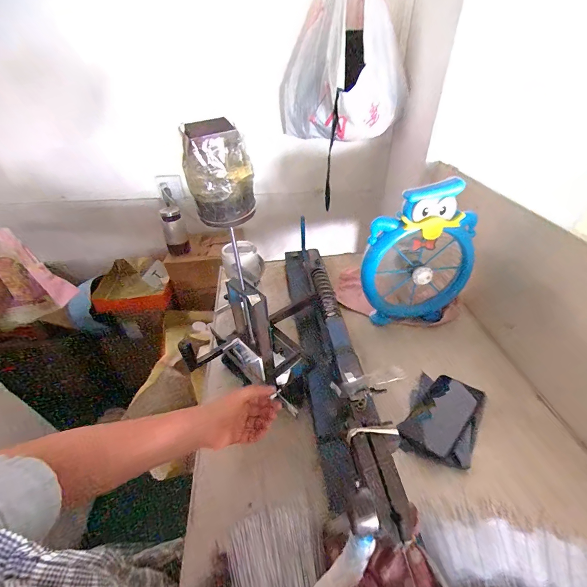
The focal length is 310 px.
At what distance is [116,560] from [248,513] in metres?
0.199

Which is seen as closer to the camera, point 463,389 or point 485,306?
point 463,389

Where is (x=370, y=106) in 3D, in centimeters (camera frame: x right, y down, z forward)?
(19.6, -47.3, 77.3)

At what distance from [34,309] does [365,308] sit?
94.6 cm

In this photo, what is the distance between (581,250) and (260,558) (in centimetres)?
67.9

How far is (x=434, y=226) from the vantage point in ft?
1.881

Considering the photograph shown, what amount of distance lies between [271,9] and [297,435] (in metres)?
0.893

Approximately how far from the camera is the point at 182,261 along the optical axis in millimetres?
1167

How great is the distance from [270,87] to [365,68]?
324 mm

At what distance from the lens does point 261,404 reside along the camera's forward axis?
0.463 m

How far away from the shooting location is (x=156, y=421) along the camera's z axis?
1.302 feet

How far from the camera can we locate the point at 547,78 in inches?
33.61

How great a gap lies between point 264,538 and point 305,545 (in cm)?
5.4

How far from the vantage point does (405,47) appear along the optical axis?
34.37 inches

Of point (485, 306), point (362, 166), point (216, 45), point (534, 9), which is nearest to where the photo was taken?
point (216, 45)

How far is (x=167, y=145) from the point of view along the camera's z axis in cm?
97.3

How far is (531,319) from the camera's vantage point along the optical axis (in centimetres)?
56.3

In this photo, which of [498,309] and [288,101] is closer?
[498,309]

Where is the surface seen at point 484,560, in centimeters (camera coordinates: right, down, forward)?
(19.7, 27.5, 31.5)

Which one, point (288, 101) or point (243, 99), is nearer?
point (243, 99)

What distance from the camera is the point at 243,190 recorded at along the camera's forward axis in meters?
0.286

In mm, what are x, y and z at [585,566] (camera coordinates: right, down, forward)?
(264, 247, 276)

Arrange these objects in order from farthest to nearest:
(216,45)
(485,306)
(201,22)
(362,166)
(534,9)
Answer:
(362,166) > (534,9) > (485,306) > (216,45) > (201,22)
